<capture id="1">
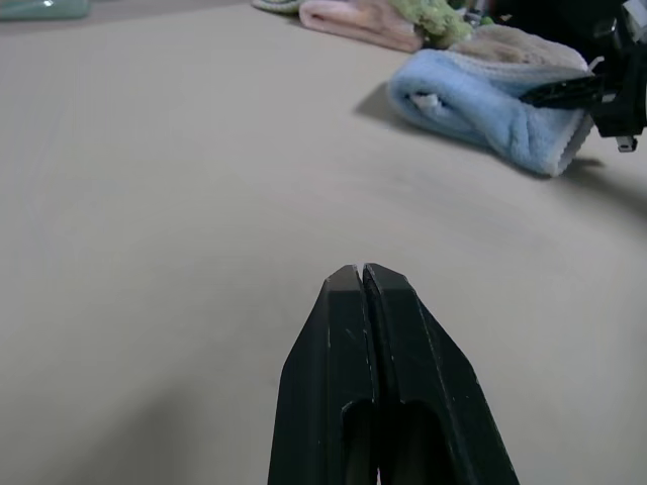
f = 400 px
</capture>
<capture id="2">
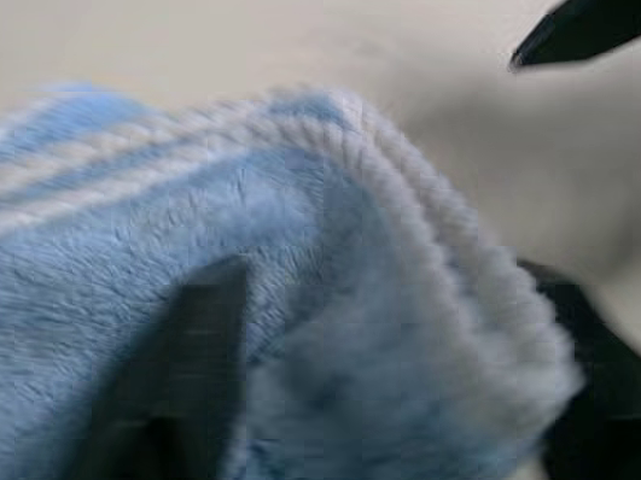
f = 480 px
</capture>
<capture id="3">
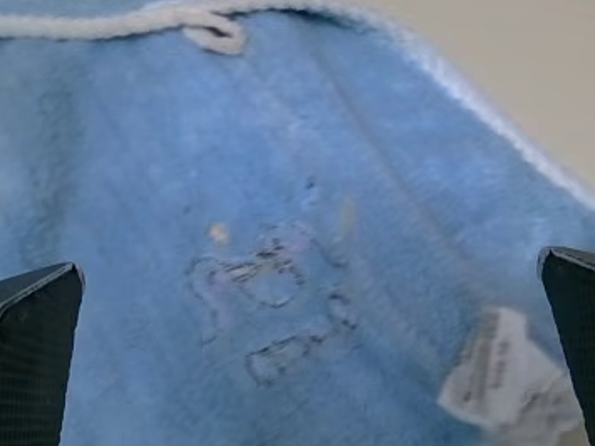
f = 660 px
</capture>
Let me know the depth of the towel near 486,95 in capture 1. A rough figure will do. 0.33 m.
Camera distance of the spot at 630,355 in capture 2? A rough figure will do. 0.06 m.
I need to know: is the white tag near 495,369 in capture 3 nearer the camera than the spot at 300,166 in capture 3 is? Yep.
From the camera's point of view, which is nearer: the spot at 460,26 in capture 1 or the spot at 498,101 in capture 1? The spot at 498,101 in capture 1.
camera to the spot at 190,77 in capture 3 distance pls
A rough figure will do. 0.25 m.
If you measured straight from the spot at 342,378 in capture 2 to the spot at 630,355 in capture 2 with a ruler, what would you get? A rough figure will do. 0.04 m.
